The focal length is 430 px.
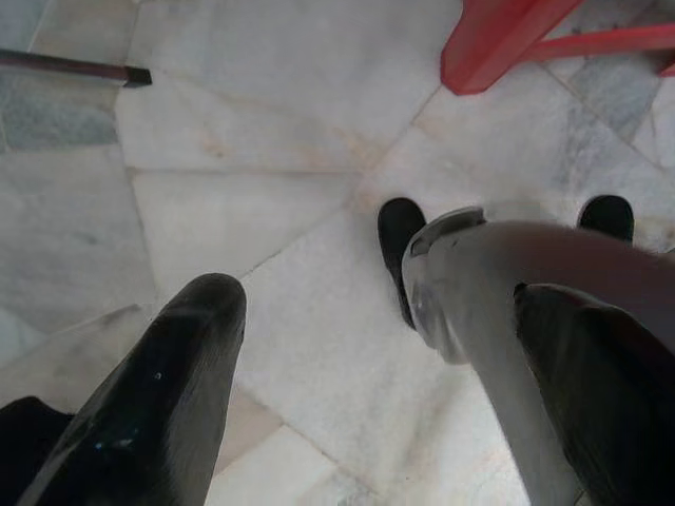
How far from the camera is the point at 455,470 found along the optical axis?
0.65 metres

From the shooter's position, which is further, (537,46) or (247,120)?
(247,120)

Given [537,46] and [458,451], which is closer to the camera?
[537,46]

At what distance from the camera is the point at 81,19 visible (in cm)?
59.3

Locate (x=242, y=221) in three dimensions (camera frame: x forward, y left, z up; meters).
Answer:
(0.620, 0.148, 0.042)

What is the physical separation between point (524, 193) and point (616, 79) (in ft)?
0.64

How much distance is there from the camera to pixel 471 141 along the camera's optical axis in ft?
1.97

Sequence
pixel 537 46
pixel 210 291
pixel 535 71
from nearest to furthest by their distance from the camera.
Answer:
1. pixel 210 291
2. pixel 537 46
3. pixel 535 71

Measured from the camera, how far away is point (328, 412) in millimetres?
643

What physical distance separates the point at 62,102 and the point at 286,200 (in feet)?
1.14

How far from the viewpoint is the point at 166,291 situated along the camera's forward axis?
0.63 m

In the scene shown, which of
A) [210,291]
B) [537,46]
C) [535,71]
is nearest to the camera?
[210,291]

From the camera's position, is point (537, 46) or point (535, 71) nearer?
point (537, 46)

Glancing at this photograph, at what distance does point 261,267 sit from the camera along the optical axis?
2.055 ft

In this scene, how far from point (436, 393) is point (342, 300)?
0.20 meters

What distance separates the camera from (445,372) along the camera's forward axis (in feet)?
2.07

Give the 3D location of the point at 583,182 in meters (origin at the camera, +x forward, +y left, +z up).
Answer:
(0.603, -0.338, 0.096)

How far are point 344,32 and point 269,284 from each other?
36.8 cm

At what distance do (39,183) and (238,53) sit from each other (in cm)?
34.8

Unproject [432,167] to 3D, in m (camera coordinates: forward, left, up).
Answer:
(0.606, -0.125, 0.118)

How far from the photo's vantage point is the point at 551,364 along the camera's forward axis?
88 millimetres

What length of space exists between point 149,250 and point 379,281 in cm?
34.1

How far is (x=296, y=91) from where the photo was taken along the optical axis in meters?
0.60
